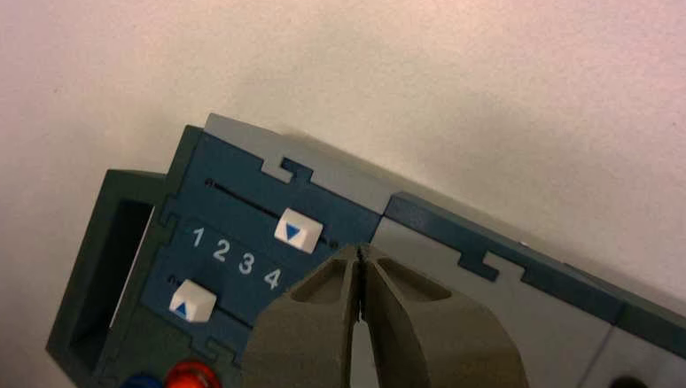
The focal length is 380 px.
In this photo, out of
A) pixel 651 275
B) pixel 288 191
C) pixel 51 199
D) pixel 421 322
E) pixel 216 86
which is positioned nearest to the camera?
pixel 421 322

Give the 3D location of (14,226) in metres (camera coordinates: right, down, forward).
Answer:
(-0.298, 0.029, 0.335)

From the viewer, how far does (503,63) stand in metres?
0.235

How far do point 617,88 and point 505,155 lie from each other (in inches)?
2.83

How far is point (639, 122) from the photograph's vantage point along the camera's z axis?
0.218m

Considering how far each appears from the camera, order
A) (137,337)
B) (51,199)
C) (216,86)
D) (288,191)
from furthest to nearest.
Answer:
(51,199) → (216,86) → (137,337) → (288,191)

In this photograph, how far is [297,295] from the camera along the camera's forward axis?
0.305 ft

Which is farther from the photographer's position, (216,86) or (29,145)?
(29,145)

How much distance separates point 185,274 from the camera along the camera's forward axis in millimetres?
192

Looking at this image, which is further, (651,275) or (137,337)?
(651,275)

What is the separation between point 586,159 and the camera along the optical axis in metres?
0.226

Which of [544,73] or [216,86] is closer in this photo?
[544,73]

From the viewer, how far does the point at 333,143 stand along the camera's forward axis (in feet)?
0.860

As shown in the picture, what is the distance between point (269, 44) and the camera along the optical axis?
10.67 inches

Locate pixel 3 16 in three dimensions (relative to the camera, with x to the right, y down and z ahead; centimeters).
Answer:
(-30.6, -16.0, 33.1)

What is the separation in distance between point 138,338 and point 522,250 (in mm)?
197

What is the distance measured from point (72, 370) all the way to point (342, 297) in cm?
20.8

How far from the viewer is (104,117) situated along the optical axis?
308 millimetres

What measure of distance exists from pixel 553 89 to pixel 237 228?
0.202m

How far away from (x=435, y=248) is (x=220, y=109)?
198 millimetres

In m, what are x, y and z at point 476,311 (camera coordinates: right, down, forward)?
(0.029, 0.025, 0.082)

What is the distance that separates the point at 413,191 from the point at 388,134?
42 millimetres

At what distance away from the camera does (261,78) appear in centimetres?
27.3
